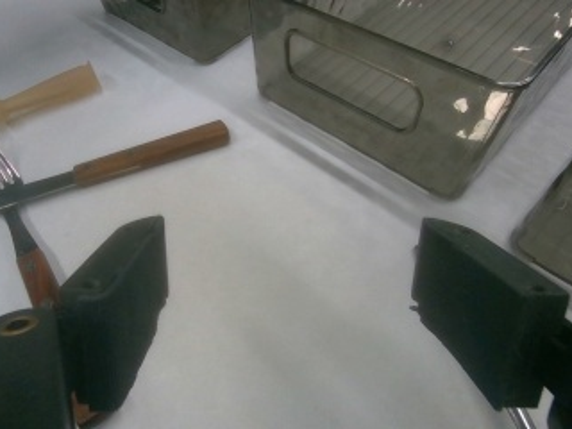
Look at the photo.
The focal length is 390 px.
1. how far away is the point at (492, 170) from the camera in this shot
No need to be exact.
9 in
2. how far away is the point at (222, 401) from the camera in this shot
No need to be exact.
6 in
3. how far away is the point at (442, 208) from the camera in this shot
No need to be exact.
9 in
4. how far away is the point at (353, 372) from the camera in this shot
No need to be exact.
7 in
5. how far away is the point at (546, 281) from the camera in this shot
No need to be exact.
3 in
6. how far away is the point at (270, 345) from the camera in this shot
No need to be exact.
7 in
